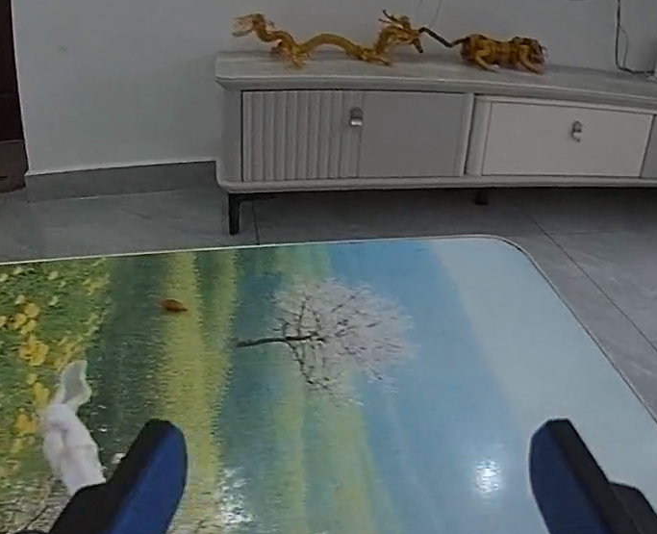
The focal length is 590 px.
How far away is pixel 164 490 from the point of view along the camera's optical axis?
0.322ft

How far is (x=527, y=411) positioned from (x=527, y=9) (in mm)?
1610

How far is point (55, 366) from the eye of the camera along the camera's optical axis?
363mm

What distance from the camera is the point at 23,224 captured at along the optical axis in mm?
1537

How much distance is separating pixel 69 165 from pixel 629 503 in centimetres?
180.1

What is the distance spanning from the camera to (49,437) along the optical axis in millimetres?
282

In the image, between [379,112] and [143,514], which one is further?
[379,112]

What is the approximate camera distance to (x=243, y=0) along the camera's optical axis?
1473 mm

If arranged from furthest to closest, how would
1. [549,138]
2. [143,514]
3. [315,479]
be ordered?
[549,138] → [315,479] → [143,514]

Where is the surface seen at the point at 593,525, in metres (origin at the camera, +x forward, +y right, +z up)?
(0.078, 0.040, -0.040)

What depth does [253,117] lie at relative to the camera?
1353 mm

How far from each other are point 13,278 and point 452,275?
1.210 ft

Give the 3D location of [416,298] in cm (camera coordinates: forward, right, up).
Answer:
(44.5, 6.7, -2.4)

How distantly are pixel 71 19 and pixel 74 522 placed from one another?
166.2cm

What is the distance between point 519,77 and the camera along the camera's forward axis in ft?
4.900

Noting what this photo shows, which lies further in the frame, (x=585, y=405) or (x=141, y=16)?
(x=141, y=16)

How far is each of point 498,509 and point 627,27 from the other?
1918 mm

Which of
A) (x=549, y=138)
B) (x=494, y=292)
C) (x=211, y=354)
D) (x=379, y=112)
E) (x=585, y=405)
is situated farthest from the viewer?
(x=549, y=138)

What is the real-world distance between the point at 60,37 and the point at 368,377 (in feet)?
4.920

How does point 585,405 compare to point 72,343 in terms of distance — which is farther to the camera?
point 72,343

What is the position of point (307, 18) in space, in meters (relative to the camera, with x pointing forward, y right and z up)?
(1.525, -0.064, 0.681)

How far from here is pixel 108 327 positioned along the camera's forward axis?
402 mm

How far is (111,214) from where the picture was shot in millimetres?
1604
